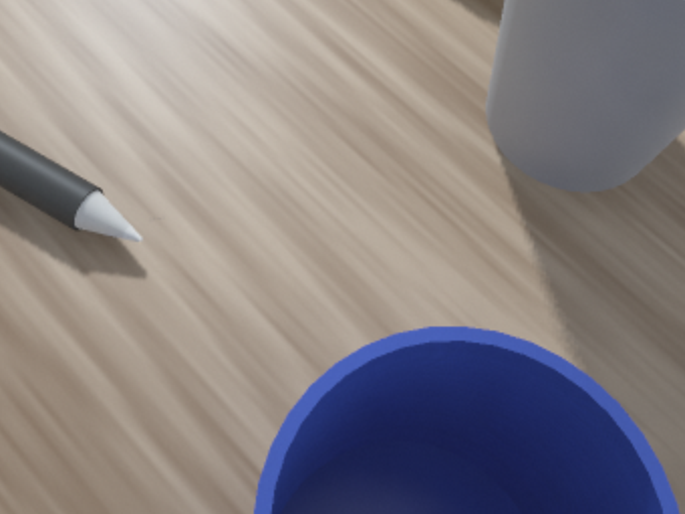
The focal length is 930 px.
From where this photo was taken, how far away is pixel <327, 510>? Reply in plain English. Its depth is about 0.240 m.
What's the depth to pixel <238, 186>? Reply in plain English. That's 0.282 m.
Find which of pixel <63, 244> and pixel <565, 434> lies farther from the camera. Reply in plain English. Pixel <63, 244>, I'd say.
